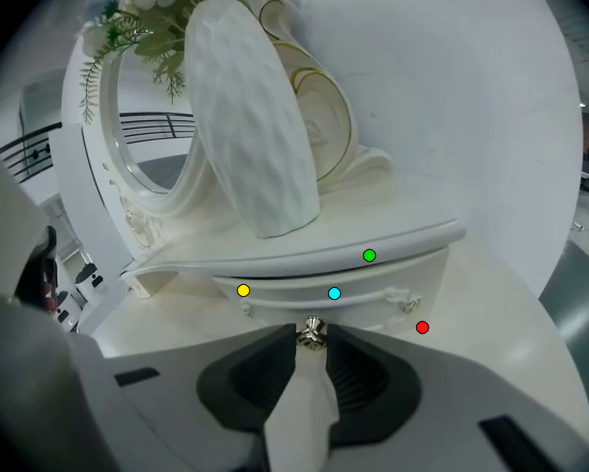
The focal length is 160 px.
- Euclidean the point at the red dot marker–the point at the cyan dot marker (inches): 4
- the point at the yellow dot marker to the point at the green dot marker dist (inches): 4
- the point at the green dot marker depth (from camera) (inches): 3
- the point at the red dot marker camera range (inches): 4
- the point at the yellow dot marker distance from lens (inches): 4
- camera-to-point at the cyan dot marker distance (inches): 4
